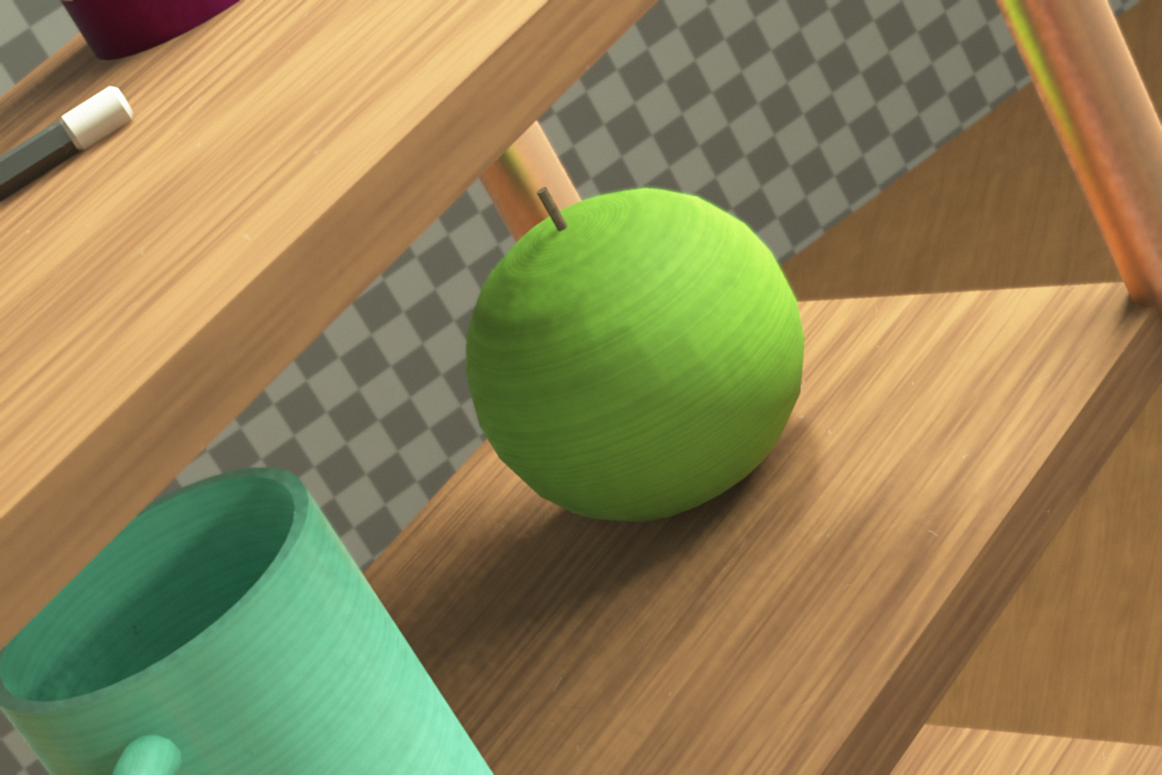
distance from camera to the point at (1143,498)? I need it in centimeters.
301.3 centimetres from the camera.
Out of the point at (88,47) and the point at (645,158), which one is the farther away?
The point at (645,158) is more distant.
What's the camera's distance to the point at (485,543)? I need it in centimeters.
The depth is 60.5 centimetres.
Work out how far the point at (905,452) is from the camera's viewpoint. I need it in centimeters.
54.7 centimetres.
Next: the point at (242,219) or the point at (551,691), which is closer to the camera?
The closer one is the point at (242,219).
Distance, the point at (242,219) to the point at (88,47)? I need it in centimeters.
Somewhere around 16.5 centimetres.
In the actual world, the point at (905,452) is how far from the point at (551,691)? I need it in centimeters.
Around 9.3 centimetres.
